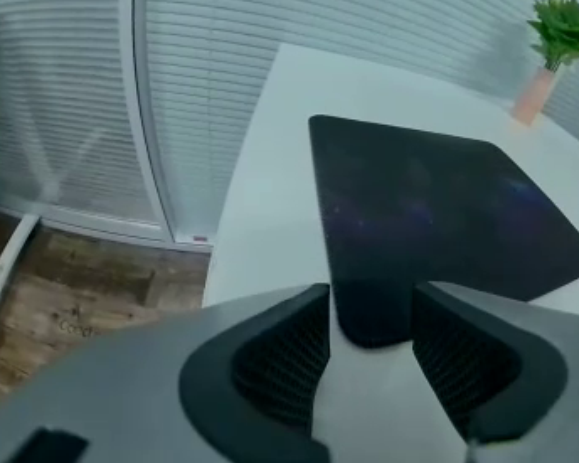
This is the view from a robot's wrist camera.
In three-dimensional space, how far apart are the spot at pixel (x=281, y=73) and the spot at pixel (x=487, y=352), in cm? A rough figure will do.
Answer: 39 cm.
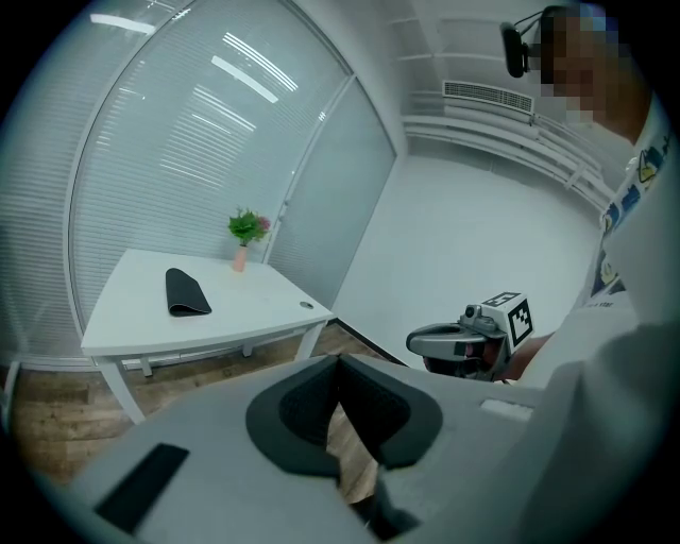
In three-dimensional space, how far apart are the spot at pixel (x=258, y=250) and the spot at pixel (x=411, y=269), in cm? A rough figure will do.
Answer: 158 cm.
